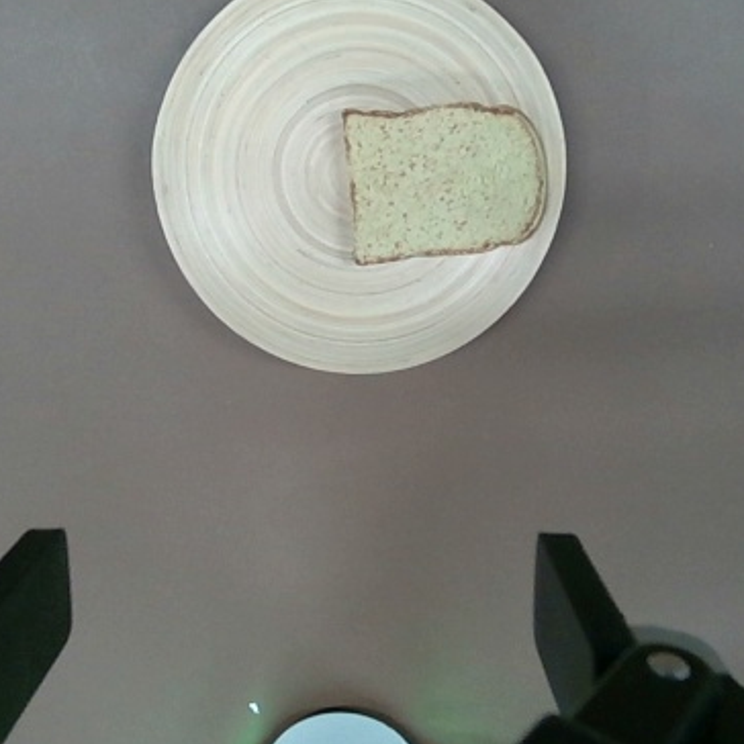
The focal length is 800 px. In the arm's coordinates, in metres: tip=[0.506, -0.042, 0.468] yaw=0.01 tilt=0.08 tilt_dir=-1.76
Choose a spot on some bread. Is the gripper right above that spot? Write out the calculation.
Bread: at (448, 178)
Spot straight below the gripper: (348, 260)
Offset right in the image ≈ 0.076 m
Offset up in the image ≈ 0.063 m
Image right, in the arm's axes = (cos(yaw), sin(yaw)) = (cos(0.01), sin(0.01)) = (1.000, 0.010)
Image up, in the arm's axes = (-sin(yaw), cos(yaw)) = (-0.010, 1.000)
Move = offset right × image right + offset up × image up = 0.076 × (1.000, 0.010) + 0.063 × (-0.010, 1.000) = (0.075, 0.064) m
New position = tip + move = (0.506, -0.042) + (0.075, 0.064) = (0.581, 0.022) m
Distance to move = √(0.075² + 0.064²) = 0.099 m
Lined up (within 0.02 m)? 0.099 ≥ 0.02, so no
